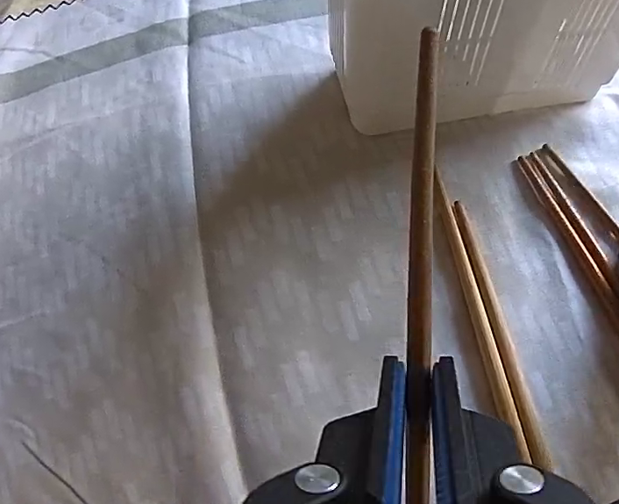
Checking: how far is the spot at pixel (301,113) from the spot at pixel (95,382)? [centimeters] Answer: As the crow flies, the spot at pixel (301,113) to the spot at pixel (95,382) is 15.1 centimeters.
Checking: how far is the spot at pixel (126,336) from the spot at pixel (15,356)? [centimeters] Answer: As the crow flies, the spot at pixel (126,336) to the spot at pixel (15,356) is 5.8 centimeters.
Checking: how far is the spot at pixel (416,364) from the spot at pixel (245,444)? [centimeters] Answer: As the crow flies, the spot at pixel (416,364) to the spot at pixel (245,444) is 10.4 centimeters.
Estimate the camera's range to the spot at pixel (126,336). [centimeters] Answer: Looking through the camera, the spot at pixel (126,336) is about 21.3 centimeters away.
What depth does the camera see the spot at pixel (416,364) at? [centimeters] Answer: Along the camera's viewing axis, the spot at pixel (416,364) is 11.6 centimeters out.
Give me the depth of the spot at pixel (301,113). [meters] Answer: The spot at pixel (301,113) lies at roughly 0.249 meters from the camera.
